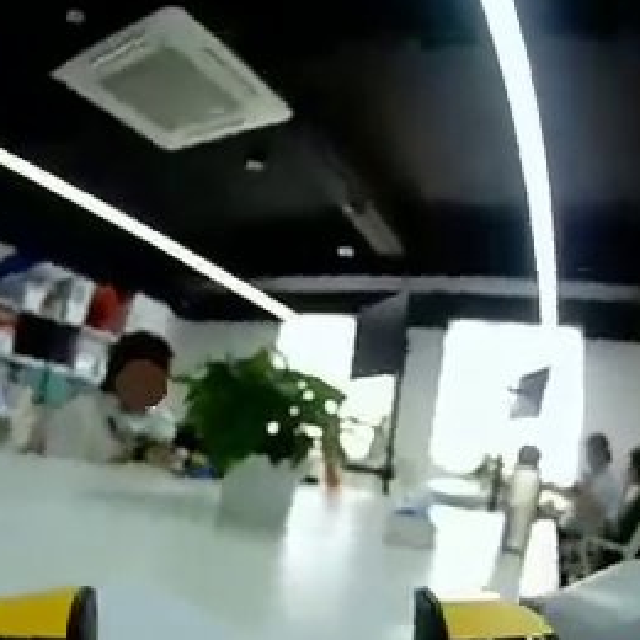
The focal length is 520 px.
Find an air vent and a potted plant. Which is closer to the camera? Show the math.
Air vent: at (161, 75), depth ≈ 222.1 cm
Potted plant: at (259, 414), depth ≈ 91.9 cm
Comparison: 91.9 < 222.1
Closer: potted plant
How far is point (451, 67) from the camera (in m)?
2.157
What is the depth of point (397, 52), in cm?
213.9
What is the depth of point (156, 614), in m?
0.398
